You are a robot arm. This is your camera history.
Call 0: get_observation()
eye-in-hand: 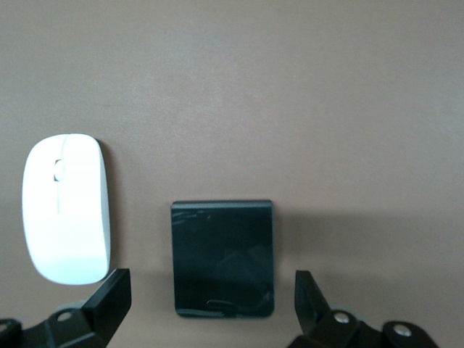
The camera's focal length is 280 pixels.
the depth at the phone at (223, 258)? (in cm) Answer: 19.6 centimetres.
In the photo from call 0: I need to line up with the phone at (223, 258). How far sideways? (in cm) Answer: Right by 0.4 centimetres.
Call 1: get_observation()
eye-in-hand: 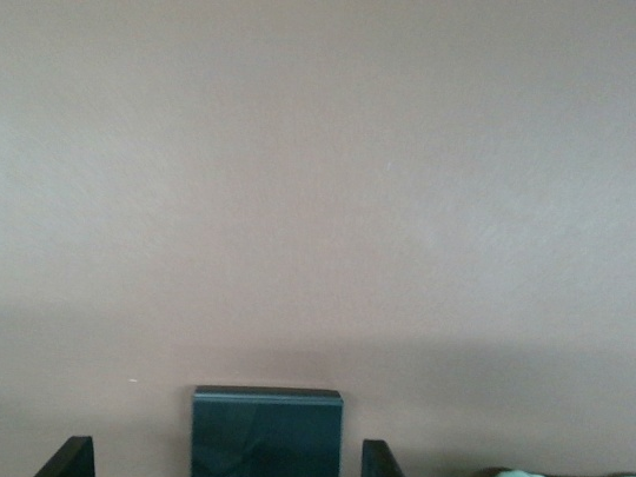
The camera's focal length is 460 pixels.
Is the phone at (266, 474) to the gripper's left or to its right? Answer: Right.
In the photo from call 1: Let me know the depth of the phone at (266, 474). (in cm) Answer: 21.8 centimetres.
